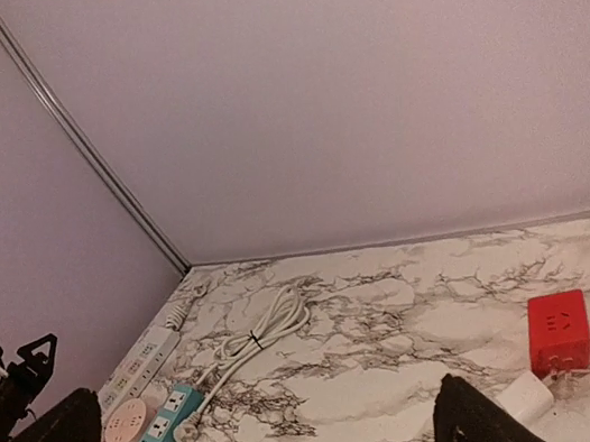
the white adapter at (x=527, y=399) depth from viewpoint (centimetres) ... 26
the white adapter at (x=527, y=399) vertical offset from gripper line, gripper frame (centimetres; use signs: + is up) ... -17
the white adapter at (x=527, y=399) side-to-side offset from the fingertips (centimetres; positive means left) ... -24
